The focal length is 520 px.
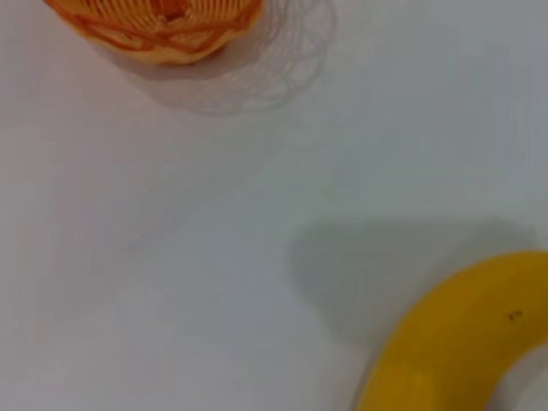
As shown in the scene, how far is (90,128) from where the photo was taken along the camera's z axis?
24.1 cm

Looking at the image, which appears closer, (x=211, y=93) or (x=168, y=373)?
(x=168, y=373)

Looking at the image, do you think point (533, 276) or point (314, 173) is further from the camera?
point (314, 173)

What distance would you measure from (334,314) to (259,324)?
1.16 inches

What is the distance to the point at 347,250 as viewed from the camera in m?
0.212

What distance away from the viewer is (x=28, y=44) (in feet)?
0.862

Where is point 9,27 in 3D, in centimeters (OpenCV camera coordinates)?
(-13.8, -9.2, 26.7)

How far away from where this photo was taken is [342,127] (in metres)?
0.237

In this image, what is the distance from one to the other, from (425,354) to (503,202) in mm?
80

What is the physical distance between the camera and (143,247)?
0.215 metres

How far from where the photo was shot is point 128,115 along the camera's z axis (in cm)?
24.4

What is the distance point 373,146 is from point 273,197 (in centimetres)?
5.1

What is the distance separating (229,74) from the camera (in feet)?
0.826

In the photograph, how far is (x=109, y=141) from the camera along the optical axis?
0.238m

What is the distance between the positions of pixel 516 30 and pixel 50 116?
228 millimetres

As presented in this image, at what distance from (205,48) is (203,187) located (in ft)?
0.196

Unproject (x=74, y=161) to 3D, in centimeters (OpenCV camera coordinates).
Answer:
(-9.2, -2.0, 23.4)

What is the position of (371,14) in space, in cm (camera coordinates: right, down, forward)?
(4.6, -9.8, 26.5)

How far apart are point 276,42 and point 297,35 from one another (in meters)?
0.011

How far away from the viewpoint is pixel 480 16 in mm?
262

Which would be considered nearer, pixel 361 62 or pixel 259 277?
pixel 259 277
